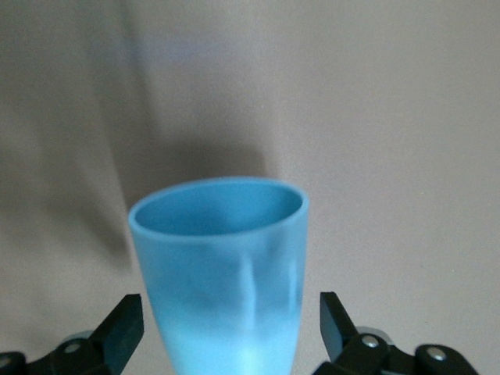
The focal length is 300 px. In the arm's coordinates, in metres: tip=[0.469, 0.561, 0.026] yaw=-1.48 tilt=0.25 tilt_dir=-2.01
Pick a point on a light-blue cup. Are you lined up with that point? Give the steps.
Light-blue cup: pixel (219, 242)
Going straight down, the gripper lands at: (232, 298)
Offset right in the picture ≈ -0.010 m
Offset up in the picture ≈ 0.051 m
Picture right, in the arm's axes = (cos(yaw), sin(yaw)) = (cos(-1.48), sin(-1.48)) = (0.091, -0.996)
Picture up, in the arm's axes = (-sin(yaw), cos(yaw)) = (0.996, 0.091)
Move = offset right × picture right + offset up × picture up = -0.010 × (0.091, -0.996) + 0.051 × (0.996, 0.091) = (0.050, 0.015) m
Target = tip + move = (0.469, 0.561) + (0.050, 0.015) = (0.519, 0.576) m
Length of the move = √(0.050² + 0.015²) = 0.052 m
Lined up (within 0.02 m)? 0.052 ≥ 0.02, so no
